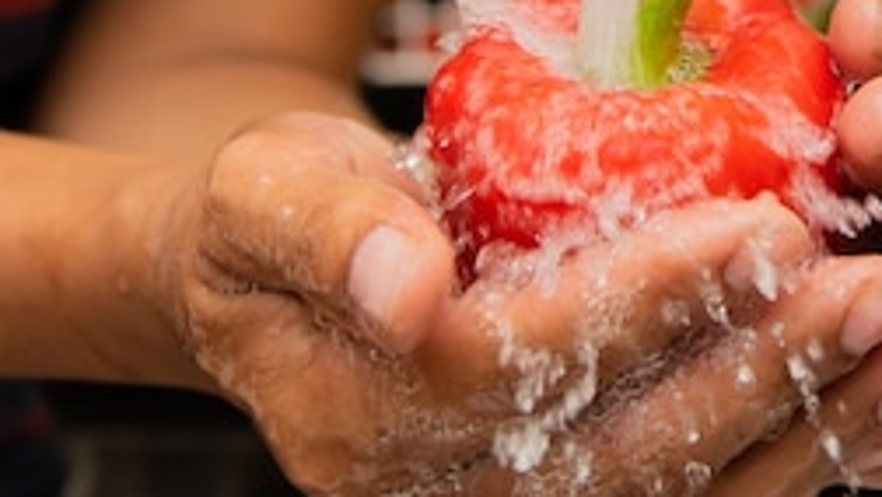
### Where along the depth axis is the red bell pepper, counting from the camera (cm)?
86.3

